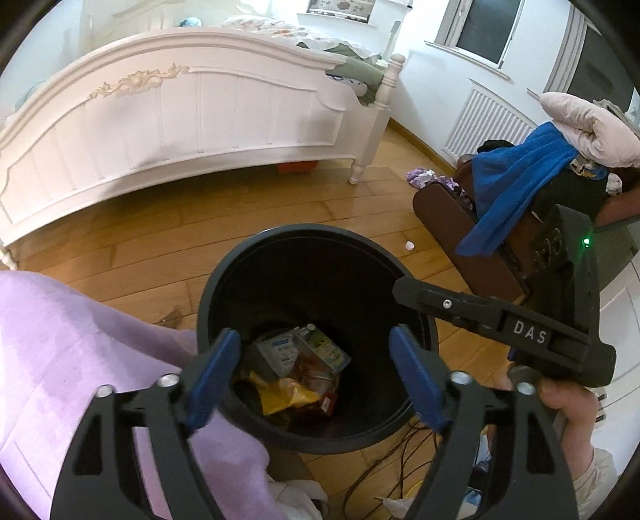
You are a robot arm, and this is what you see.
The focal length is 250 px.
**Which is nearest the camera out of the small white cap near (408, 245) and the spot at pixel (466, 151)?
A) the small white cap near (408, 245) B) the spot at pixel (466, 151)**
A

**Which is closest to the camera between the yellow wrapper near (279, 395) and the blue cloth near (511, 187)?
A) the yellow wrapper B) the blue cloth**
A

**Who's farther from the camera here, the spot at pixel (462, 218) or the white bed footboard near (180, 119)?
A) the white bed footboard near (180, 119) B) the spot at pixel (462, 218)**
B

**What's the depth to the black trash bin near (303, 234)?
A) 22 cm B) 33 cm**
B

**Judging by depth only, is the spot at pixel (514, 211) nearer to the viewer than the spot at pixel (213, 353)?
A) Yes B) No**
B

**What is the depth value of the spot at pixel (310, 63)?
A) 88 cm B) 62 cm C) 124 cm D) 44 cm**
B

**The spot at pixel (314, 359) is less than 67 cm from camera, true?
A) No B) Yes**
B

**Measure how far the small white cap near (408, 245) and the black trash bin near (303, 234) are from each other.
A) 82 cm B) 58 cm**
A

